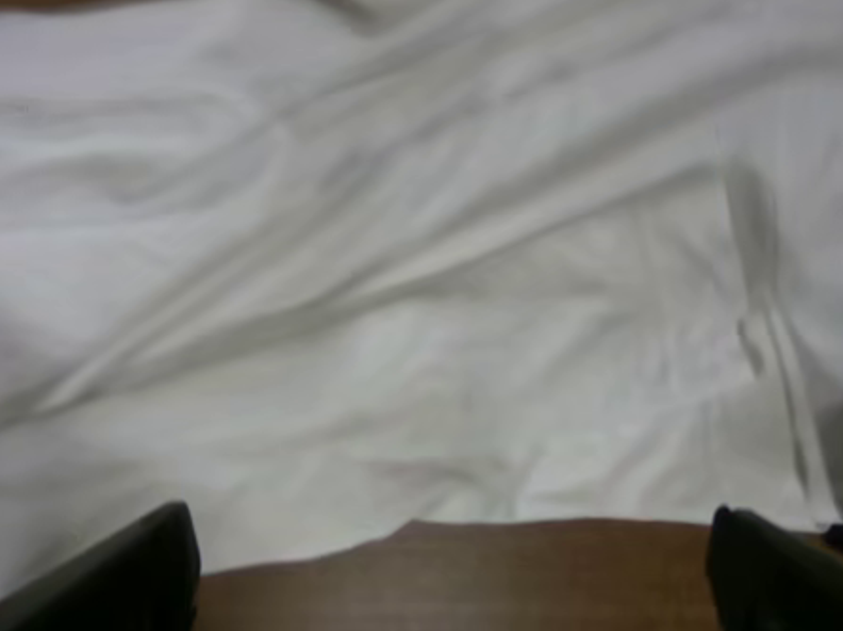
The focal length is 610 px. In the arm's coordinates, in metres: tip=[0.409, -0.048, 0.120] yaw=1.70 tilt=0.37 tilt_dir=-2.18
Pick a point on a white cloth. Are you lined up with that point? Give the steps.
White cloth: pixel (344, 266)
Spot straight below the gripper: (569, 346)
Gap right in the image ≈ -0.090 m
Gap up in the image ≈ 0.025 m
Image right, in the arm's axes = (cos(yaw), sin(yaw)) = (cos(1.70), sin(1.70)) = (-0.129, 0.992)
Image up, in the arm's axes = (-sin(yaw), cos(yaw)) = (-0.992, -0.129)
Move = gap right * image right + gap up * image up = -0.090 * (-0.129, 0.992) + 0.025 * (-0.992, -0.129) = (-0.013, -0.093) m
Target = tip + move = (0.409, -0.048) + (-0.013, -0.093) = (0.396, -0.141) m
Distance to move = sqrt((-0.013)^2 + (-0.093)^2) = 0.094 m
Lined up (within 0.02 m)? 0.094 >= 0.02, so no
